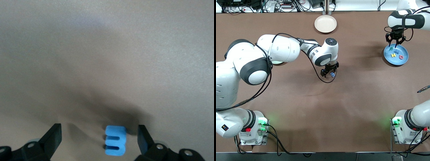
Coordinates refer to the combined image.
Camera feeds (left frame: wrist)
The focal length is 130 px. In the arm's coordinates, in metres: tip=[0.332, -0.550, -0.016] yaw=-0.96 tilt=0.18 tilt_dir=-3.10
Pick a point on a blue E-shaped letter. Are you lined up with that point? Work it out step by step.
Blue E-shaped letter: pixel (115, 141)
Where the gripper would land: (100, 131)
Offset right in the image: about 0.019 m
Offset up in the image: about 0.000 m
Image right, in the arm's axes = (cos(yaw), sin(yaw)) = (cos(-0.96), sin(-0.96)) = (0.574, -0.819)
Image up, in the arm's axes = (-sin(yaw), cos(yaw)) = (0.819, 0.574)
Move = offset right * image right + offset up * image up = 0.019 * (0.574, -0.819) + 0.000 * (0.819, 0.574) = (0.011, -0.016) m
Goal = tip + move = (0.332, -0.550) + (0.011, -0.016) = (0.343, -0.566) m
Length of the move = sqrt(0.011^2 + (-0.016)^2) = 0.019 m
Lined up (within 0.02 m)? 0.019 < 0.02, so yes
